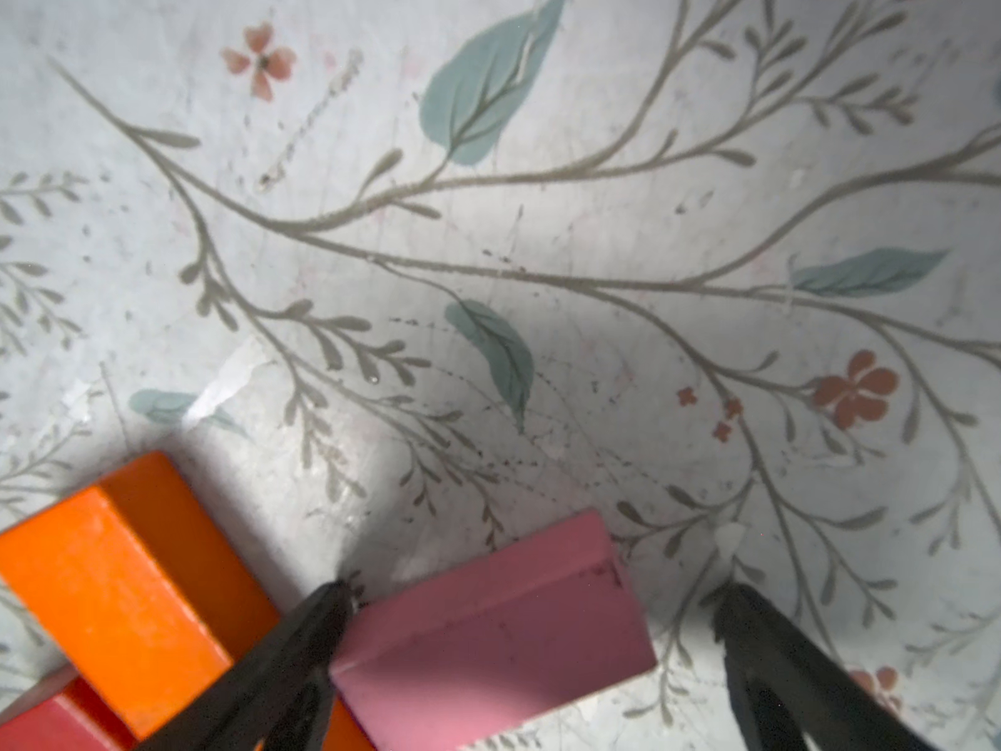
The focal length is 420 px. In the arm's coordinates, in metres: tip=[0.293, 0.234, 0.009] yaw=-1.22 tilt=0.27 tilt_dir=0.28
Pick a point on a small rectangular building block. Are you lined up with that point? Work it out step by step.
Small rectangular building block: at (492, 624)
Going straight down, the gripper lands at: (544, 609)
Gap right in the image ≈ -0.011 m
Gap up in the image ≈ 0.008 m, ignoring height (the point only appears below the landing spot because of the viewpoint)
Image right, in the arm's axes = (cos(yaw), sin(yaw)) = (cos(-1.22), sin(-1.22)) = (0.344, -0.939)
Image up, in the arm's axes = (-sin(yaw), cos(yaw)) = (0.939, 0.344)
Move = gap right × image right + gap up × image up = -0.011 × (0.344, -0.939) + 0.008 × (0.939, 0.344) = (0.004, 0.013) m
Target = tip + move = (0.293, 0.234) + (0.004, 0.013) = (0.297, 0.247) m
Length of the move = √(0.004² + 0.013²) = 0.014 m
Lined up (within 0.02 m)? 0.014 < 0.02, so yes
